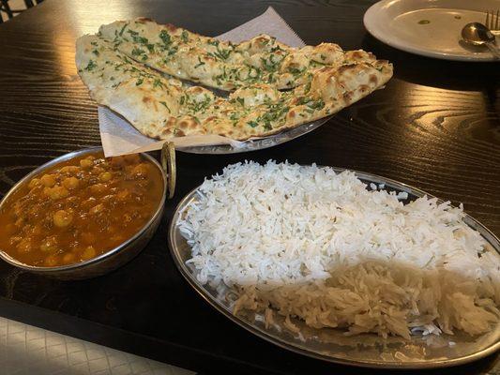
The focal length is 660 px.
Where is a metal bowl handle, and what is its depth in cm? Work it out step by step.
Position in the image: (169, 167)
Endpoints: (167, 142), (171, 197)
Size in the image = sqrt((171 - 167)**2 + (197 - 142)**2) = 55 px
True size ~ 4.5 cm
Depth = focal length * true size / size in the image = 660 * 4.5 / 55 = 54.0 cm
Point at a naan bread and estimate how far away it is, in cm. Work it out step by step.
Position in the image: (208, 109)
Endpoints: (87, 86), (380, 86)
Size in the image = 380 - 87 = 293 px
True size ~ 26.8 cm
Depth = focal length * true size / size in the image = 660 * 26.8 / 293 = 60.4 cm
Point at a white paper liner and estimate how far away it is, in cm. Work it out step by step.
Position in the image: (139, 142)
Endpoints: (105, 155), (287, 23)
Size in the image = sqrt((287 - 105)**2 + (155 - 23)**2) = 225 px
True size ~ 20.8 cm
Depth = focal length * true size / size in the image = 660 * 20.8 / 225 = 61.0 cm
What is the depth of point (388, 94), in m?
0.672
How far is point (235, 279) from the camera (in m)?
0.472
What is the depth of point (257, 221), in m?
0.502
